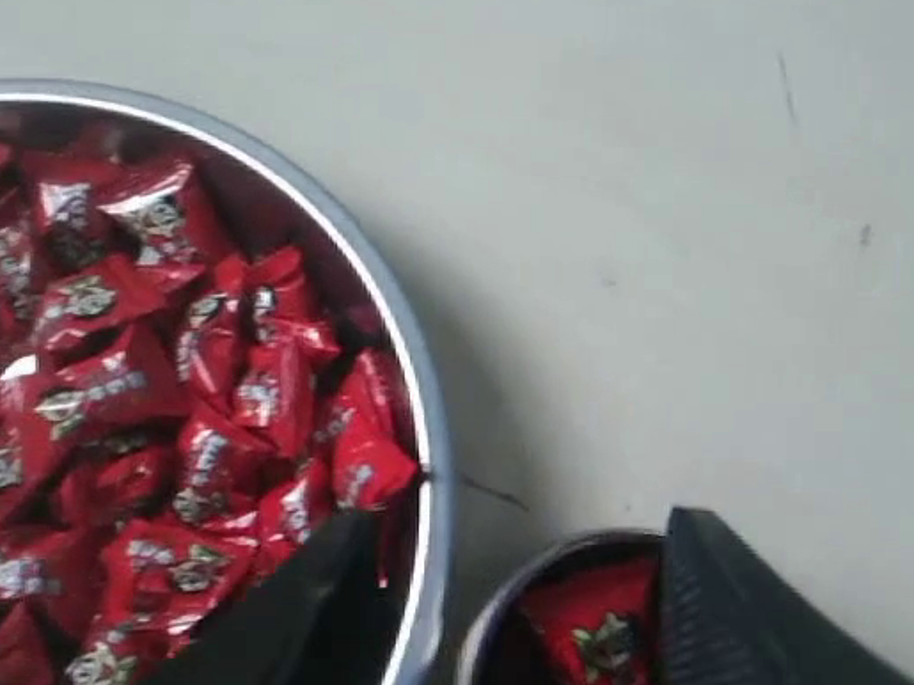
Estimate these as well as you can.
Query: I need the approach-axis distance from the fingertips to the steel bowl @ (268, 197).
Result: 13.7 cm
Query: With respect to the gripper, is the steel bowl @ (268, 197) located on the left or on the right?
Result: left
Query: Find the gripper-frame vertical offset from the pointing axis to the steel bowl @ (268, 197).
Result: up: 2.4 cm
Query: Is the target, the red candy @ (158, 201), left or right of where the fingers are?
Result: left
Query: how about the red candy @ (158, 201), up or down from the gripper's centerline in the gripper cam?
Result: up
